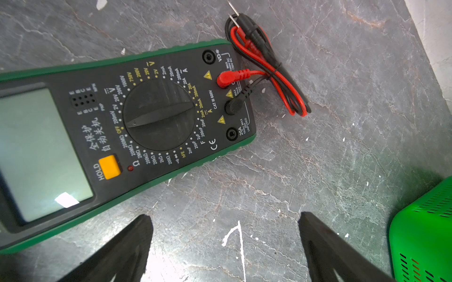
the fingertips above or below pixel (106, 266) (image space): above
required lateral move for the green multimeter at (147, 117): left
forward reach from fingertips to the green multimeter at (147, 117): 31 millimeters
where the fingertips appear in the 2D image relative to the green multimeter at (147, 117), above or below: below
